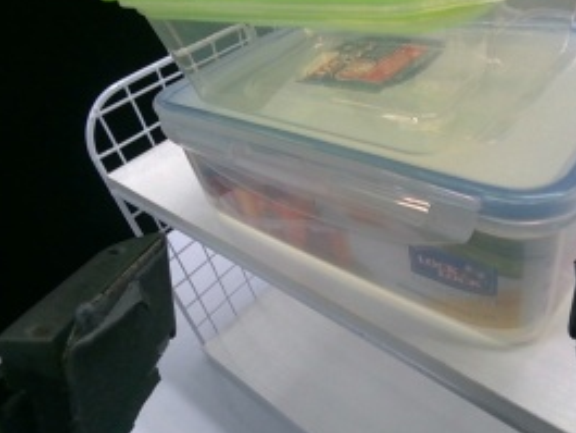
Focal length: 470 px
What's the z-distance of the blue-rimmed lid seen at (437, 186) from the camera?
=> 5.0 inches.
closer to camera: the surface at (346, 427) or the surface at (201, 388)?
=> The surface at (346, 427).
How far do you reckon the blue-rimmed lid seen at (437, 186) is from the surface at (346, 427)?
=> 10.6 inches.
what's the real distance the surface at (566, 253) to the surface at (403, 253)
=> 2.0 inches.
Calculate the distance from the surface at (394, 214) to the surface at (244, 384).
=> 11.7 inches.
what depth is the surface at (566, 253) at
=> 5.3 inches.
